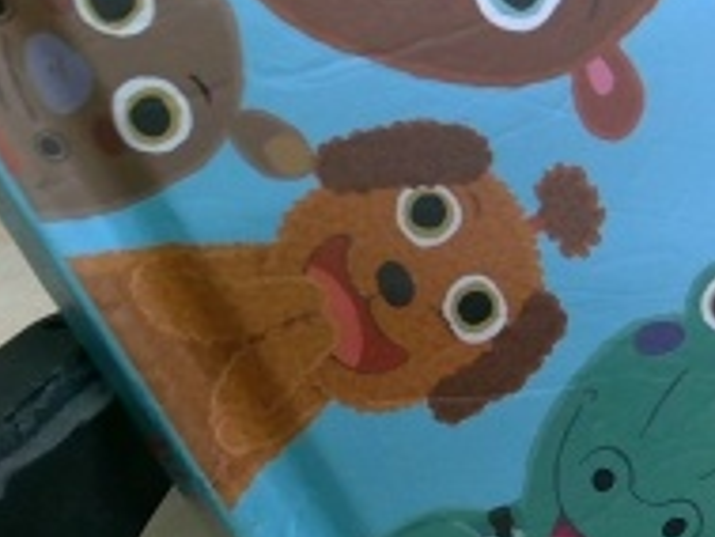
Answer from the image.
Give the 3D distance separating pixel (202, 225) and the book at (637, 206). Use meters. The distance is about 0.040 meters.
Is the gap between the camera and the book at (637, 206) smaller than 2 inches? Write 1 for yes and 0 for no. 0
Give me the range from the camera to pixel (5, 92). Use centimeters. Estimated at 7.1 centimeters.
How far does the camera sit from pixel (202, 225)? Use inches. 2.9 inches, roughly.
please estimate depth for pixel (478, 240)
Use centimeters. Somewhere near 7.4 centimeters.
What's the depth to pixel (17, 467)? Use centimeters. Around 6.6 centimeters.
